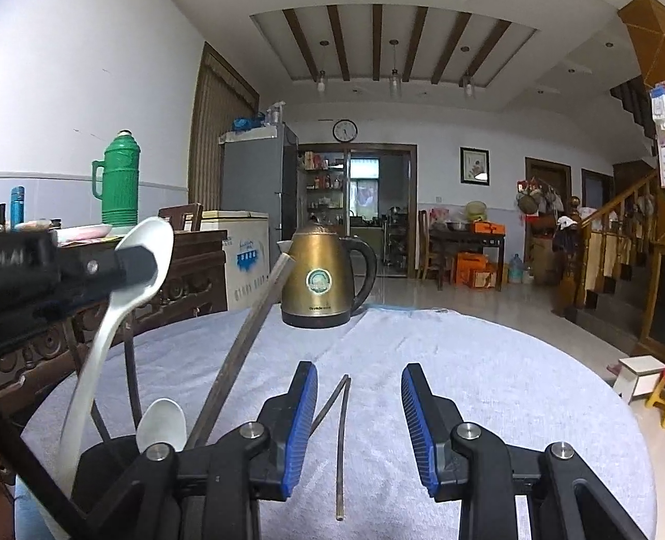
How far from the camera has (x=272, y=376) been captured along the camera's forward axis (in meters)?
0.44

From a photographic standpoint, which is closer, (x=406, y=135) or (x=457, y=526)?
(x=457, y=526)

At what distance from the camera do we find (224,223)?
1840mm

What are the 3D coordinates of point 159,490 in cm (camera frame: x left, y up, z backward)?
(4.0, -4.8, -5.0)

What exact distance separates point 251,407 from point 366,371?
0.18 metres

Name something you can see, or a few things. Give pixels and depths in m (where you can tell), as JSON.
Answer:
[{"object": "dark wooden sideboard", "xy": [180, 275], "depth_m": 0.793}, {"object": "green thermos", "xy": [118, 187], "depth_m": 0.783}, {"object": "brass kettle", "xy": [322, 277], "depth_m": 0.652}, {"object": "grey tablecloth", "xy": [480, 388], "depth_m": 0.382}, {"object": "holder", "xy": [103, 466]}]

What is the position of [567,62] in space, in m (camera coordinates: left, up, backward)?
(-2.705, 2.555, -2.382)

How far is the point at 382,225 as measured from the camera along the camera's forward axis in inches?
195.84

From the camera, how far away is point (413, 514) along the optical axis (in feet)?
0.62

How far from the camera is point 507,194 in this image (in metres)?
4.33

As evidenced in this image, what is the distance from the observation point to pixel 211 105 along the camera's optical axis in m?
2.64

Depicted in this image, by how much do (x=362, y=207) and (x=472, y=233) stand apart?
71.42 inches

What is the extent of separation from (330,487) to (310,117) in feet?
16.30

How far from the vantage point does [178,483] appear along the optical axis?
0.06m

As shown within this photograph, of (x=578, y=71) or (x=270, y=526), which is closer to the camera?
(x=270, y=526)

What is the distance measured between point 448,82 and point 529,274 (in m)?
3.07

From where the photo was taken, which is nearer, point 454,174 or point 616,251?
point 616,251

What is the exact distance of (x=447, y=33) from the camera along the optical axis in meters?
2.40
